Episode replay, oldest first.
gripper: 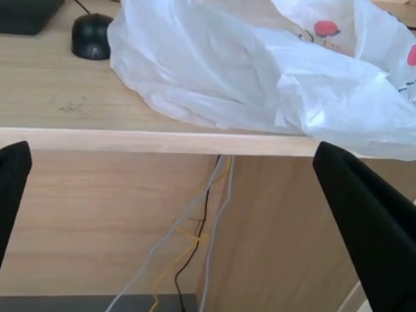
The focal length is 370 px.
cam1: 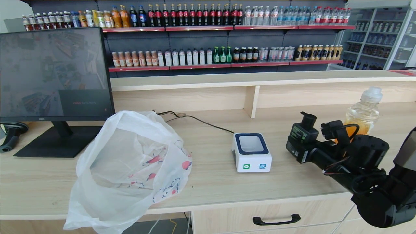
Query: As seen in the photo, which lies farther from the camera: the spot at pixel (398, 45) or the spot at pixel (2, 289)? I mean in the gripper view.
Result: spot at pixel (2, 289)
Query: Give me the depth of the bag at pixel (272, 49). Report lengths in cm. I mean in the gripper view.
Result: 21.1
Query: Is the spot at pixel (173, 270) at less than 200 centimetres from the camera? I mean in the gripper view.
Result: Yes.
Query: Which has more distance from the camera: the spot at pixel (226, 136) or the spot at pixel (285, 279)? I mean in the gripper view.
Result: spot at pixel (285, 279)
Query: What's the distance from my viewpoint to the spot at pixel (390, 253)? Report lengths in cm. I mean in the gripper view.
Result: 9.7
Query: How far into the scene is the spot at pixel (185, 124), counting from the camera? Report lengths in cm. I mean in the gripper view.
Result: 27.8
